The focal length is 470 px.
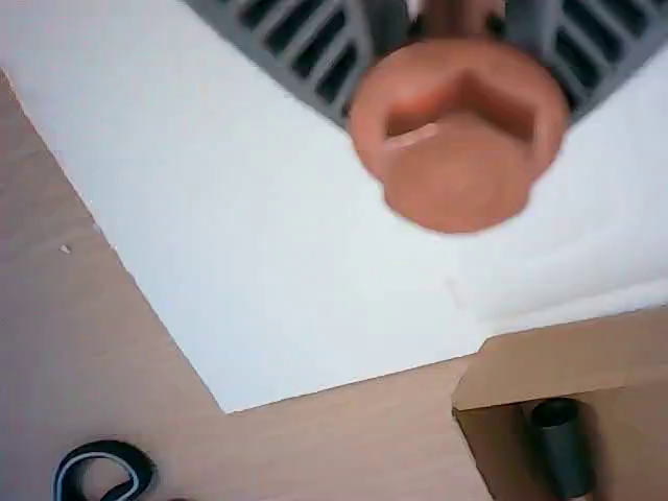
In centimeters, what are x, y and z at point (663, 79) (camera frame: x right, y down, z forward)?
(12.8, -6.2, 17.7)

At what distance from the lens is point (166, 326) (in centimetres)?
26.7

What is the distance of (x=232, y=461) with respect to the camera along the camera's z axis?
0.834 feet

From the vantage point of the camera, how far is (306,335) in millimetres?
269

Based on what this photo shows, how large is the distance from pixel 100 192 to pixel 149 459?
143 millimetres

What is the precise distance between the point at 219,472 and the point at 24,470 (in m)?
0.09

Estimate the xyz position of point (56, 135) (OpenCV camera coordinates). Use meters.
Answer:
(-0.141, -0.058, 0.253)

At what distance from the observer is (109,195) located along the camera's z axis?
0.26 metres

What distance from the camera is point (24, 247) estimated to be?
257mm

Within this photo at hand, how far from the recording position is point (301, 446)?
0.886 ft

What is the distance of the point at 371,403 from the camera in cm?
29.2

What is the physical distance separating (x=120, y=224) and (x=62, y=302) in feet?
0.17

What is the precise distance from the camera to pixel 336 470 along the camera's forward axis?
0.893 feet

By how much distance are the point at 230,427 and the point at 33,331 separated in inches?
4.46

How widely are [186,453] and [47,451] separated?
0.213 ft

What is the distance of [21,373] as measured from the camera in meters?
0.24

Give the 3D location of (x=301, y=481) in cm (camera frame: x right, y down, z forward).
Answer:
(-1.2, 13.1, 26.3)

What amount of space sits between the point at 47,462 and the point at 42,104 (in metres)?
0.18
